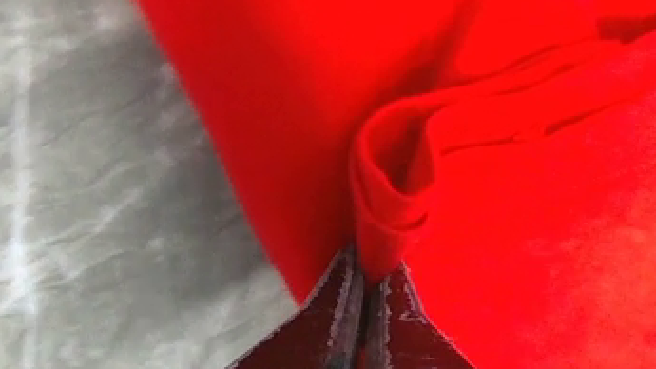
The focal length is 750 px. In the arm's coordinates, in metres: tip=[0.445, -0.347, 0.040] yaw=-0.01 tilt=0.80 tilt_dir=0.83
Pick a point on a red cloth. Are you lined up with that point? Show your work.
Red cloth: pixel (531, 6)
Where the gripper would land if lowered vertically: (344, 249)
Offset right in the picture ≈ 0.047 m
Offset up in the picture ≈ 0.048 m
Picture right, in the arm's axes = (cos(yaw), sin(yaw)) = (cos(-0.01), sin(-0.01)) = (1.000, -0.010)
Picture up, in the arm's axes = (-sin(yaw), cos(yaw)) = (0.010, 1.000)
Move = offset right × picture right + offset up × picture up = 0.047 × (1.000, -0.010) + 0.048 × (0.010, 1.000) = (0.047, 0.048) m
Target = tip + move = (0.445, -0.347) + (0.047, 0.048) = (0.492, -0.299) m
Distance to move = √(0.047² + 0.048²) = 0.067 m
Lined up (within 0.02 m)? 0.067 ≥ 0.02, so no
